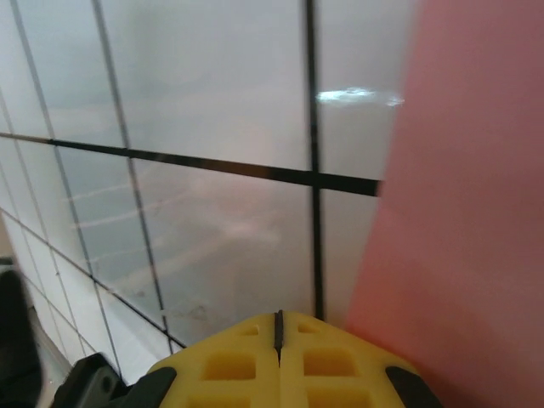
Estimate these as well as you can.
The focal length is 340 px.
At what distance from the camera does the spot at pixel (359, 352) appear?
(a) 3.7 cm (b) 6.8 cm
b
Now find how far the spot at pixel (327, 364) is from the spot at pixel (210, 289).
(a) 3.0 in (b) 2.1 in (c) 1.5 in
a
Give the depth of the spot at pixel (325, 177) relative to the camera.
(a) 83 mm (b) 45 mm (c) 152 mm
a
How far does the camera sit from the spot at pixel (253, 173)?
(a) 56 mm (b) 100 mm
b
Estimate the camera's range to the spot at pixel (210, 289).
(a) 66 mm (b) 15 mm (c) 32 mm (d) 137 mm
d
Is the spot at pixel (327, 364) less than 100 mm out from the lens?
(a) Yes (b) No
a
